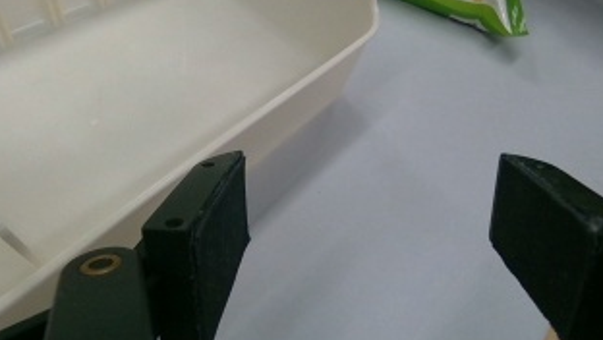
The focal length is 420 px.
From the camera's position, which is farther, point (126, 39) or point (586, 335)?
point (126, 39)

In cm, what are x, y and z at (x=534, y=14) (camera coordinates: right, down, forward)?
(18.0, -12.0, 31.2)

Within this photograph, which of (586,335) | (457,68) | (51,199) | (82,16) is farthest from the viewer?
(457,68)

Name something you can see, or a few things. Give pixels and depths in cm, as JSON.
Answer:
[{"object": "tray", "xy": [113, 89], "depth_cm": 20.2}]

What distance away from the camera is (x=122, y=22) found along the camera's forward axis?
22.6cm

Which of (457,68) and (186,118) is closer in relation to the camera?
(186,118)

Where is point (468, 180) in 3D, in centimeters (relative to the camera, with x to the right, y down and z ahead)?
(8.7, 0.6, 21.2)

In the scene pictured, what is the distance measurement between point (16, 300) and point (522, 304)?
0.607ft

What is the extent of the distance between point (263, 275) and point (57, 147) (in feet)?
0.334

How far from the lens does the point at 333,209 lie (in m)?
0.189

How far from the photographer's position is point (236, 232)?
0.097m

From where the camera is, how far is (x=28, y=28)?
0.206 m

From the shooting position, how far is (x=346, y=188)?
0.196 m

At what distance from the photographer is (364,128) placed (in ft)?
0.716

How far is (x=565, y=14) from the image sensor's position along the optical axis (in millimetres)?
322

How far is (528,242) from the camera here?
0.086 m

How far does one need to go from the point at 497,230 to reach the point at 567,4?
0.323 m

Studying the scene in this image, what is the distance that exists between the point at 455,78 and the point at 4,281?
24.2cm
